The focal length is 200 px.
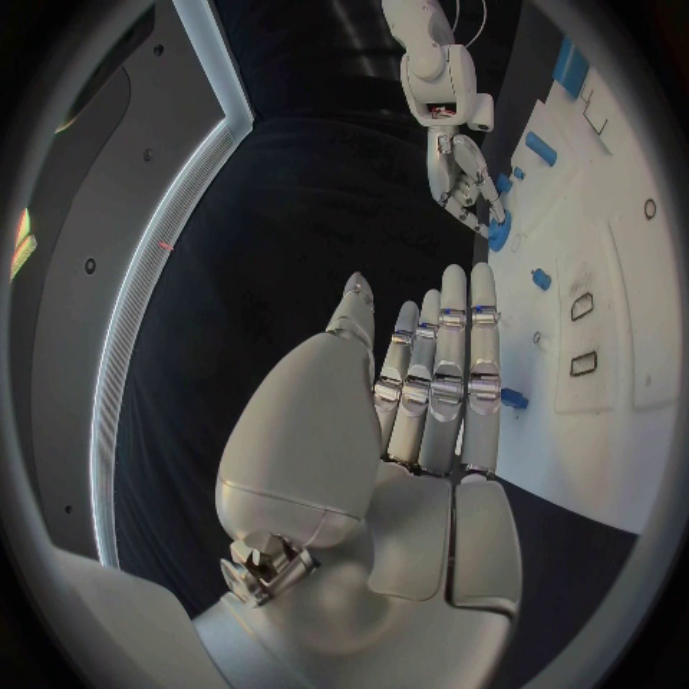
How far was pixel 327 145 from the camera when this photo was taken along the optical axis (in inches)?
30.80

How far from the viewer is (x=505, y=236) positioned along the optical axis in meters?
0.241

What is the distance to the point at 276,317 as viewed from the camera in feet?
2.185

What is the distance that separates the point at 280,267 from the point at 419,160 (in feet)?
2.446

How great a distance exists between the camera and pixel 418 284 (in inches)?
24.87

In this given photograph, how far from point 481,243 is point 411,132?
823mm

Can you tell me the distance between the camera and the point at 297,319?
2.156ft

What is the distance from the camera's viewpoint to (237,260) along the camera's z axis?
72.4 cm

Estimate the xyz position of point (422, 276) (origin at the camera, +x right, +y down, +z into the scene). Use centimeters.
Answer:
(26.0, -19.4, 63.4)

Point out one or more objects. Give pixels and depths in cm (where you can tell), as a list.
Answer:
- gear (498, 228): 24.8 cm
- board (609, 309)

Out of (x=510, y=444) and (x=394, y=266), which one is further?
(x=394, y=266)

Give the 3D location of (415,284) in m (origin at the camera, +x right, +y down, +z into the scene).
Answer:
(0.232, -0.167, 0.632)

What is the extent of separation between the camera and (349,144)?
30.26 inches

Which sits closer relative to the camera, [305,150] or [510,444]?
[510,444]

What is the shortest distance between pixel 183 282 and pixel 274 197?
0.568m

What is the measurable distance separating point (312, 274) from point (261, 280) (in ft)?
0.671

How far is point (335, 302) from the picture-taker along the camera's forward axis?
25.73 inches
